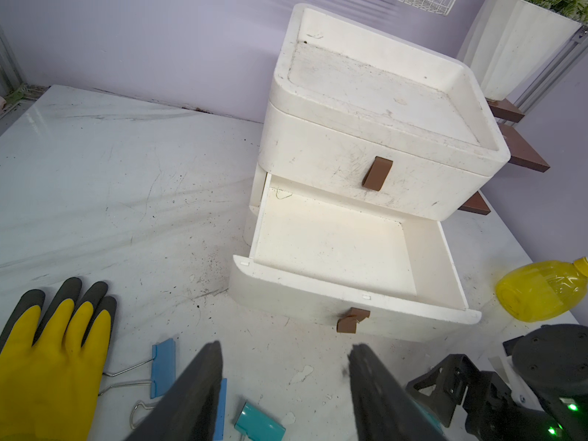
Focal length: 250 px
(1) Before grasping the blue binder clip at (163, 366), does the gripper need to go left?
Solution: Yes.
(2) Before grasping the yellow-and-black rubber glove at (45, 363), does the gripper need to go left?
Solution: Yes.
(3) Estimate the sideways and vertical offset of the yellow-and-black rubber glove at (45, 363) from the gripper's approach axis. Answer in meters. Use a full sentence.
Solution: To center the yellow-and-black rubber glove at (45, 363) on the tool axis, the gripper moves 0.245 meters left and 0.146 meters down.
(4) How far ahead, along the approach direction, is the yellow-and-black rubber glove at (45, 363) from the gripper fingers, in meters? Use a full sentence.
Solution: The forward distance from the fingertips along the approach axis to the yellow-and-black rubber glove at (45, 363) is 0.096 meters.
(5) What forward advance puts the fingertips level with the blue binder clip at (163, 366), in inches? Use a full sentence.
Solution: The remaining forward travel before the fingers are even with the blue binder clip at (163, 366) is 4.6 inches.
